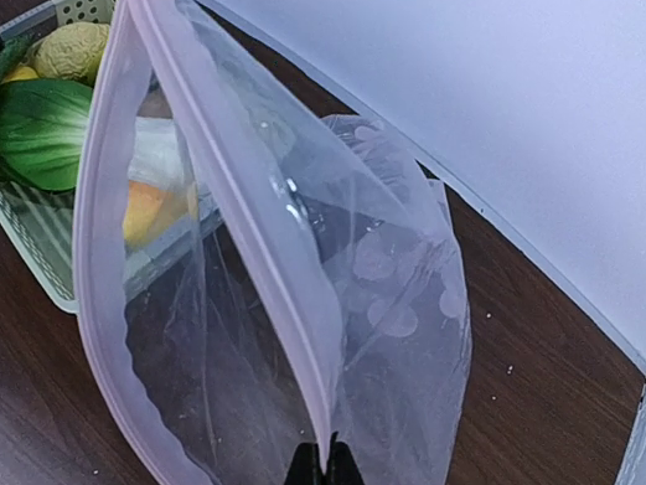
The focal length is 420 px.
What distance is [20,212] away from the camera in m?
0.302

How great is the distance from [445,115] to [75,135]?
35.6 centimetres

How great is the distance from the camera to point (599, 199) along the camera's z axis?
1.210 ft

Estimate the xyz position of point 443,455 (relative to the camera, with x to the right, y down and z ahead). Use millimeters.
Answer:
(103, 183, 320)

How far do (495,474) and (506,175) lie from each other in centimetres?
30.8

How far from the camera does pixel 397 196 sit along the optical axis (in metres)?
0.402

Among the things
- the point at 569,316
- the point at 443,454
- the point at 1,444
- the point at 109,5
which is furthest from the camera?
the point at 569,316

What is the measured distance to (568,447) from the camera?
1.161 ft

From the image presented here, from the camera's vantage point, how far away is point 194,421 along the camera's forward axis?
284 mm

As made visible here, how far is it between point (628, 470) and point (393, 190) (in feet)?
1.467

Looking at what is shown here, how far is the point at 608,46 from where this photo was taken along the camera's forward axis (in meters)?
0.271

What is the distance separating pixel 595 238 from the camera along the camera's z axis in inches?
15.77

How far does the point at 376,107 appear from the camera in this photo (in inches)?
18.66

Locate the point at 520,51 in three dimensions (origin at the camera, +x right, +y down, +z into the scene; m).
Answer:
(0.180, -0.174, 0.328)

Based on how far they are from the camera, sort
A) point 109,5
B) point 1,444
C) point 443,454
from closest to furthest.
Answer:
point 1,444 → point 443,454 → point 109,5

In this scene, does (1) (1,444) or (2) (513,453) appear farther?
(2) (513,453)

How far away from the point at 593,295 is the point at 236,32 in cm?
54.8

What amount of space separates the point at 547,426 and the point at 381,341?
0.683ft

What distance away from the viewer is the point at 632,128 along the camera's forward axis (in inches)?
11.85

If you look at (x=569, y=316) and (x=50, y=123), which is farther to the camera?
(x=569, y=316)

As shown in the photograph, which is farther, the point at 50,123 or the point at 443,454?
the point at 443,454

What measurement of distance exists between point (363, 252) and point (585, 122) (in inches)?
9.62

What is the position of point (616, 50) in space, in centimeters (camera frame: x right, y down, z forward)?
(24.8, -16.1, 26.8)
